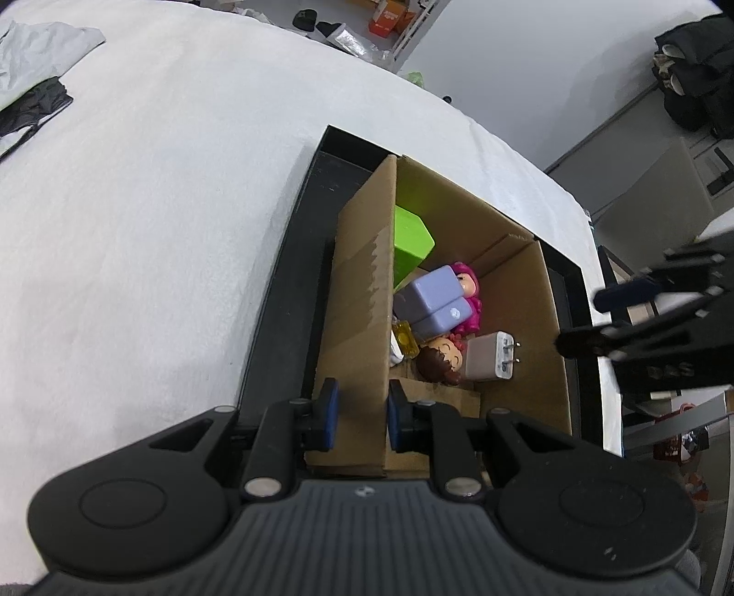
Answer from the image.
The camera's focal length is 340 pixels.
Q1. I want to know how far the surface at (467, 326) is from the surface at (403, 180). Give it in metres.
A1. It's about 0.129 meters.

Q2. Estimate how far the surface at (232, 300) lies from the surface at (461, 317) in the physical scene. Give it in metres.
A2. They're about 0.165 meters apart.

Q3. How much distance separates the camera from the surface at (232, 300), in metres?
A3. Roughly 0.231 meters from the viewpoint.

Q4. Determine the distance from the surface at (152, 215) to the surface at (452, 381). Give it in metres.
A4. Somewhere around 0.269 meters.

